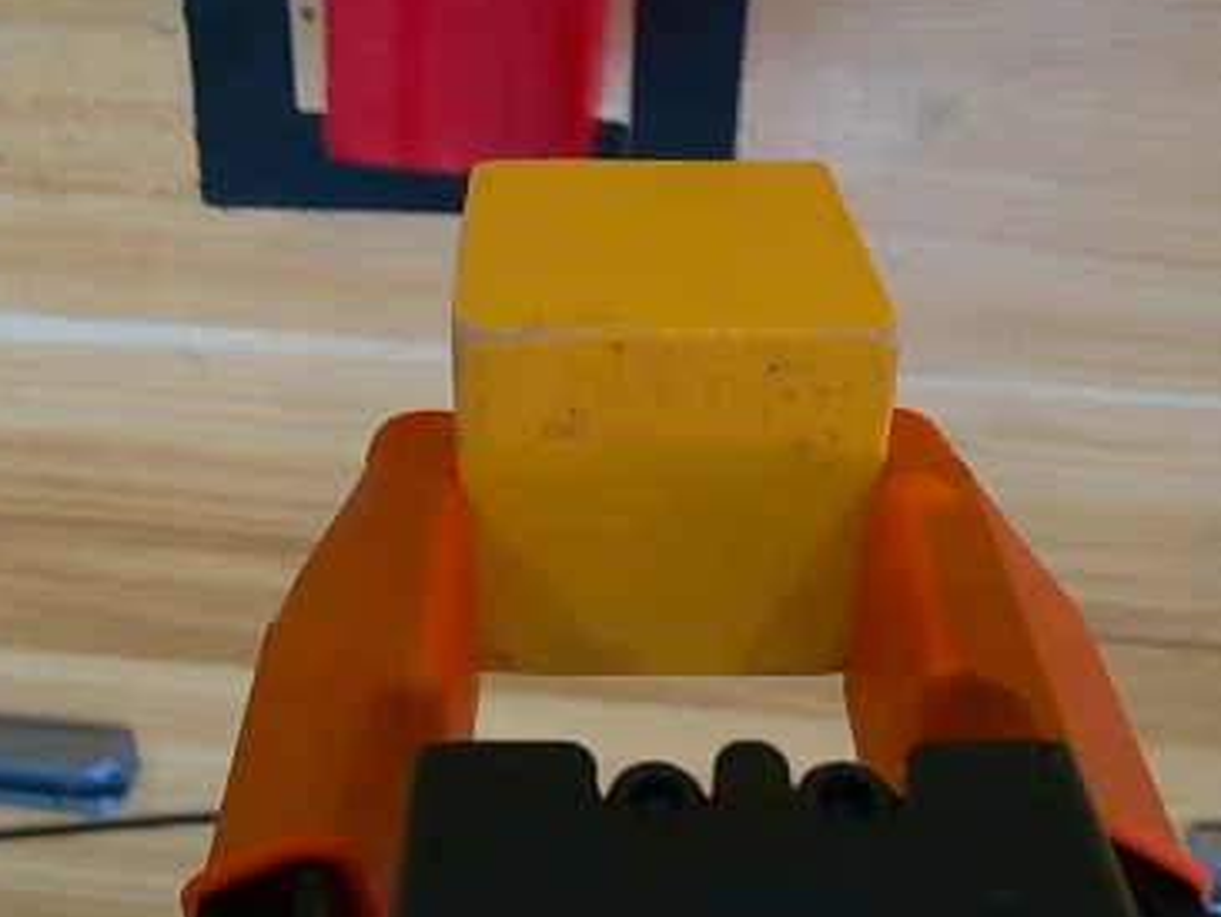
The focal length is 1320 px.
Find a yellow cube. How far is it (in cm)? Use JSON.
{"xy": [674, 329], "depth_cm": 12.0}
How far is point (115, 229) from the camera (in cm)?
26.0
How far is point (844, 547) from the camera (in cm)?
13.2
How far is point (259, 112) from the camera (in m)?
0.244
